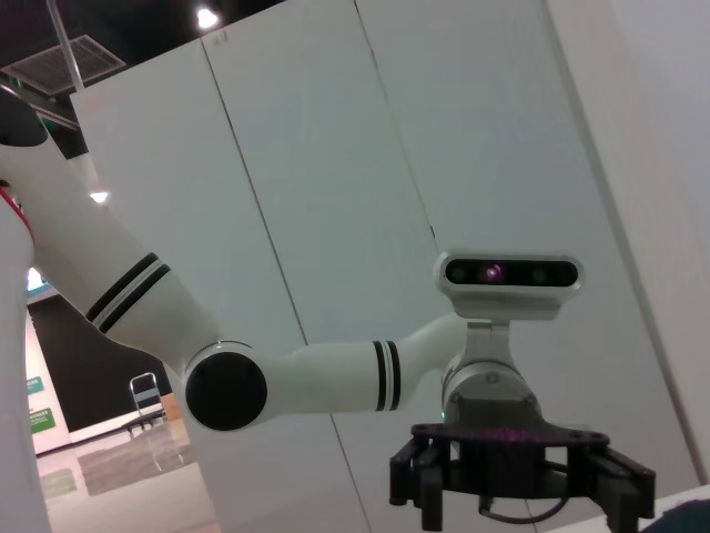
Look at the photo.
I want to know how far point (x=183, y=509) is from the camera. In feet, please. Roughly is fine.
11 ft

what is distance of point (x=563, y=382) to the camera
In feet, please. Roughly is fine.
5 ft

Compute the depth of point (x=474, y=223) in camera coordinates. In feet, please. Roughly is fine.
5 ft

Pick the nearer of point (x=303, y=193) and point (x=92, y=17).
point (x=303, y=193)

